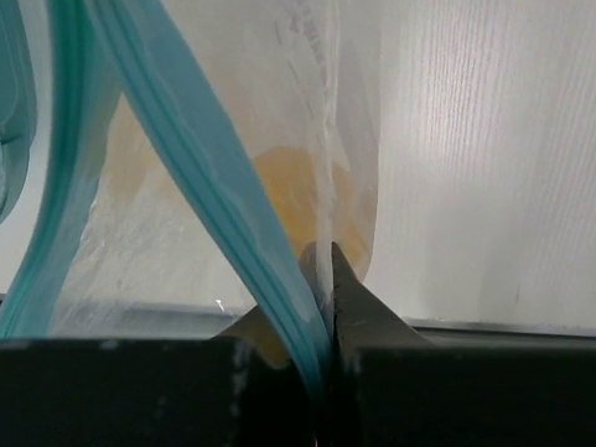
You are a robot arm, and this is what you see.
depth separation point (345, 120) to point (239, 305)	6.6 cm.
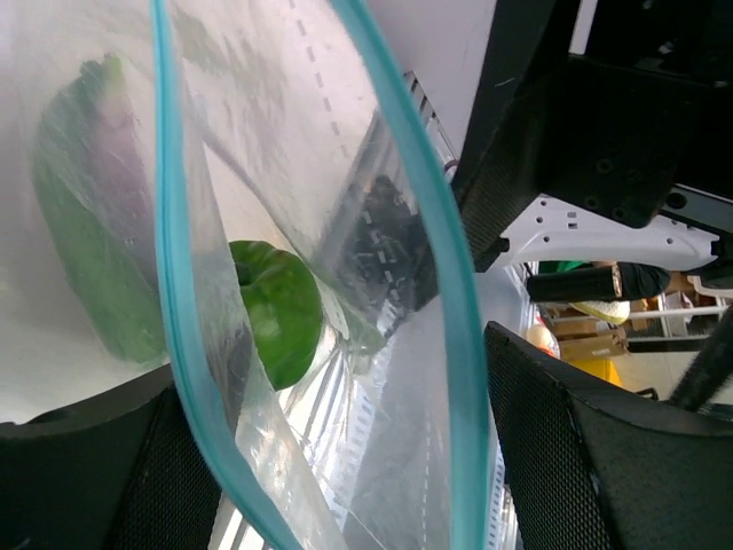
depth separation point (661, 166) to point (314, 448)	26.0 cm.
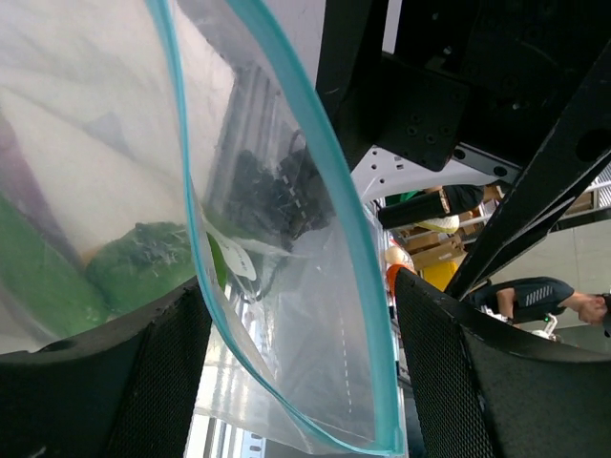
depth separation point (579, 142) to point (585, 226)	368.9 cm.
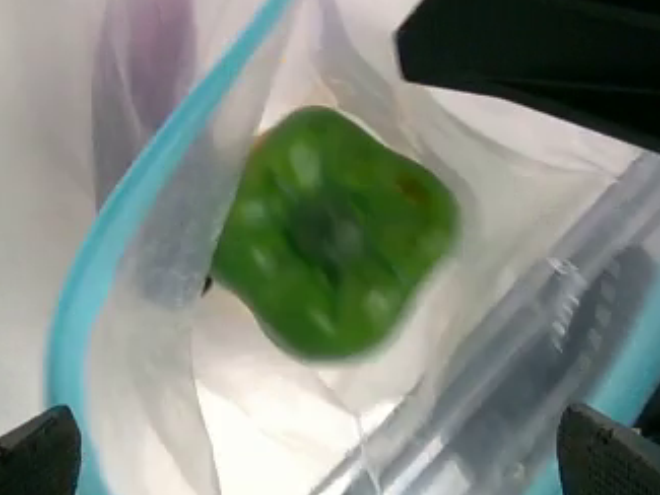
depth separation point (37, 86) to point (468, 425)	8.2 cm.
